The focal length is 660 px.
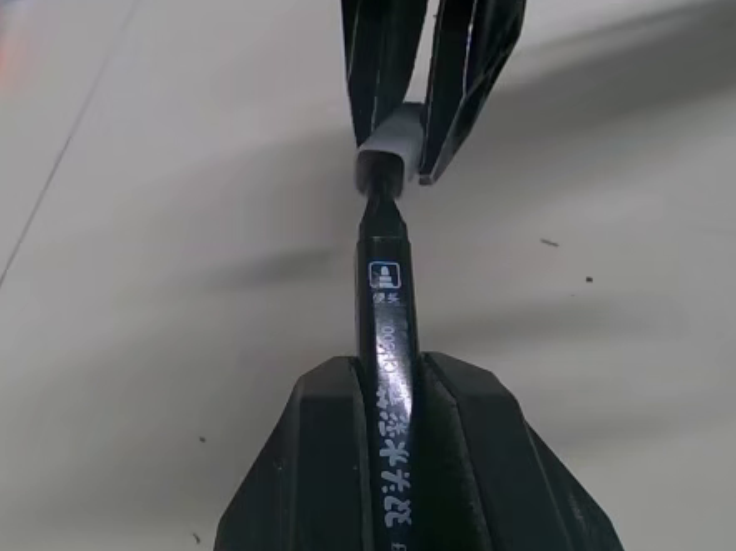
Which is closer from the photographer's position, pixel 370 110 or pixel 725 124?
pixel 370 110

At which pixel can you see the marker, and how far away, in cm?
(388, 423), 8.3 cm

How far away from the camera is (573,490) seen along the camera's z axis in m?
0.067

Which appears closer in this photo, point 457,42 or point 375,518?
point 375,518

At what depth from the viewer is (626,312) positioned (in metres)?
0.179

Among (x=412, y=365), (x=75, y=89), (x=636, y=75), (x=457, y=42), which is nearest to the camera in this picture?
(x=412, y=365)

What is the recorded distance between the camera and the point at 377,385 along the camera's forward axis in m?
0.087

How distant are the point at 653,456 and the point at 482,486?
0.332 feet

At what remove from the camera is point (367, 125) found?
136 millimetres

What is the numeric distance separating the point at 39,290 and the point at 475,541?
0.240 meters

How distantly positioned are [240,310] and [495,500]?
0.160 m

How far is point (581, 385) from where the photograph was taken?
16.6cm

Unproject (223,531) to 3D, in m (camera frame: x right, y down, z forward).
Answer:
(-0.015, 0.026, 0.064)

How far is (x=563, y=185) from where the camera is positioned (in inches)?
8.63

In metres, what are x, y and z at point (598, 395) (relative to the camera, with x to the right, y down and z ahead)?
(0.056, 0.030, 0.163)

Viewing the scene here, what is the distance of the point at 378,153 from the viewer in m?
0.126

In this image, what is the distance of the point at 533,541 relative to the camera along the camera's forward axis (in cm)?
6.0

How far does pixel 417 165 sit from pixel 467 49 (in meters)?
0.024
